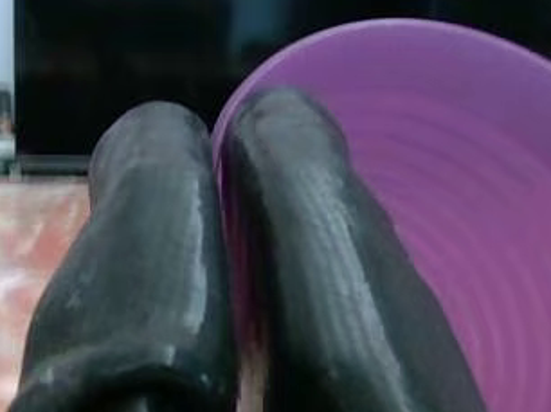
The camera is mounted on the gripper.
[request] pixel (x=546, y=407) or pixel (x=301, y=94) nearer to camera
[reply] pixel (x=301, y=94)
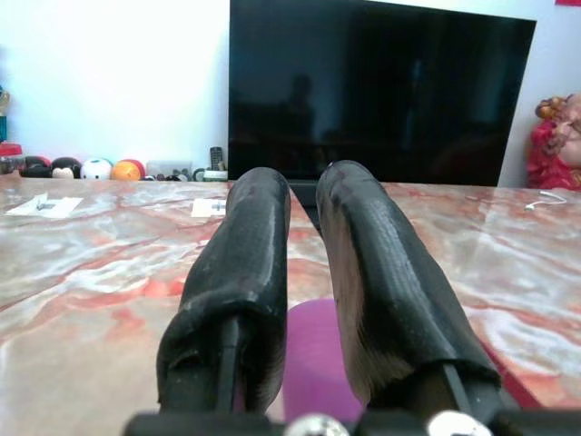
[request] pixel (x=140, y=331) or pixel (x=139, y=282) nearer to camera
[reply] pixel (x=140, y=331)
